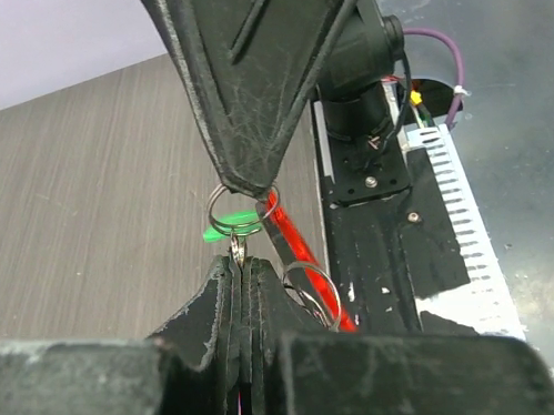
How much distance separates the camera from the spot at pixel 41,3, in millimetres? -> 635
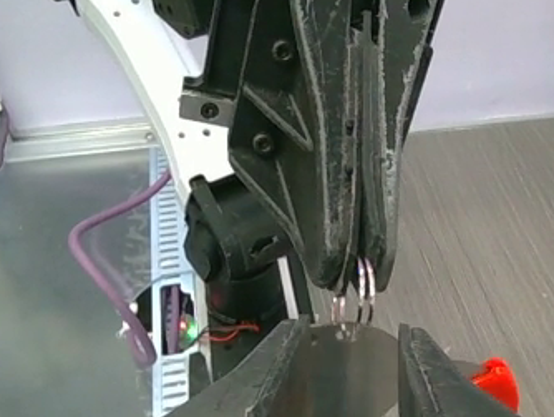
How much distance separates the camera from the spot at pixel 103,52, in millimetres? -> 741
